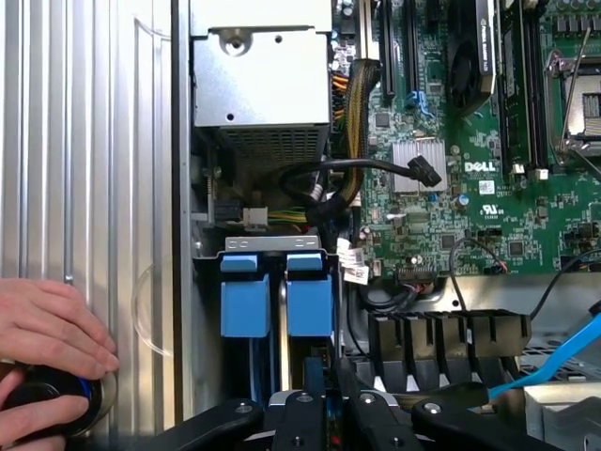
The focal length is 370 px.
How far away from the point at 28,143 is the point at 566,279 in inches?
20.26

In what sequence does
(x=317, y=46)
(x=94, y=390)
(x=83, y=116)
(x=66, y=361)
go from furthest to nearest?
(x=83, y=116)
(x=94, y=390)
(x=66, y=361)
(x=317, y=46)

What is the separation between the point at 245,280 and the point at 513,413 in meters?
0.19

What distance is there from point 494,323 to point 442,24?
0.853ft

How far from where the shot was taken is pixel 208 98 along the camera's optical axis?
0.17 metres

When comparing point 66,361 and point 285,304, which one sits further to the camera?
point 66,361

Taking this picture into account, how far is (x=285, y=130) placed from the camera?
0.591ft

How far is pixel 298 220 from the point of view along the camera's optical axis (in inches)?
9.78

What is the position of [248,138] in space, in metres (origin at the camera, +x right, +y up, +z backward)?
(-0.027, 0.047, -0.191)

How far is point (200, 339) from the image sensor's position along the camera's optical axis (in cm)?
18.5

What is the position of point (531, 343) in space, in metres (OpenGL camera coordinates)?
(0.206, -0.101, -0.325)

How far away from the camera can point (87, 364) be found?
0.983 feet

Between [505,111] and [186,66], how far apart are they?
27.5 centimetres

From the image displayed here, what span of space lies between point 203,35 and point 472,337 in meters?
0.24

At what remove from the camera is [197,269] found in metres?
0.18

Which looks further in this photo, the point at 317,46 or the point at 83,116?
the point at 83,116

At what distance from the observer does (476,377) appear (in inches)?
9.26

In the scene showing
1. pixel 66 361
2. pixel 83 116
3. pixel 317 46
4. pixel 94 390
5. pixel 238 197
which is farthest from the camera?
pixel 83 116

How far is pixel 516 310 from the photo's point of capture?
33.1 centimetres

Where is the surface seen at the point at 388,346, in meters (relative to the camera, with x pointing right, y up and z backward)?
(0.058, -0.076, -0.240)

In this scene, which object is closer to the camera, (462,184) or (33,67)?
(462,184)

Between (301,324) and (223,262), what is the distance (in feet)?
0.16

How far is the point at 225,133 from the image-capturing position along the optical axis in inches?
7.17
